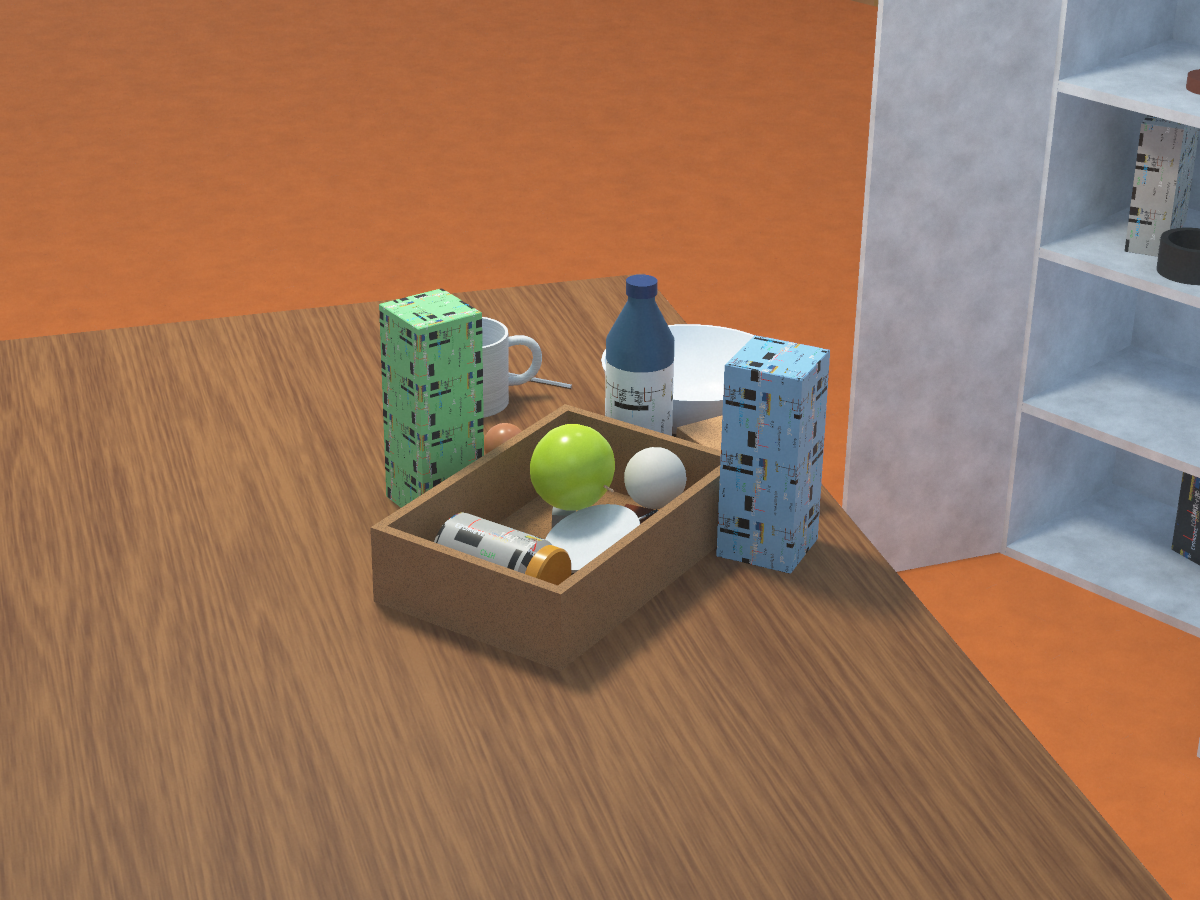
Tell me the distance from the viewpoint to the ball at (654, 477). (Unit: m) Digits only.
1.93
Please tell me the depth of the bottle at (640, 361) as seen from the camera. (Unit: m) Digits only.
2.04
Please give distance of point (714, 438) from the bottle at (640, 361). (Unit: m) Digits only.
0.10
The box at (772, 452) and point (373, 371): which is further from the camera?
point (373, 371)
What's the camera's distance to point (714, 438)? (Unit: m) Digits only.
2.05
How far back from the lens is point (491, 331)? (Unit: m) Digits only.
2.26
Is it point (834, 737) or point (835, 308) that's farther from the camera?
point (835, 308)
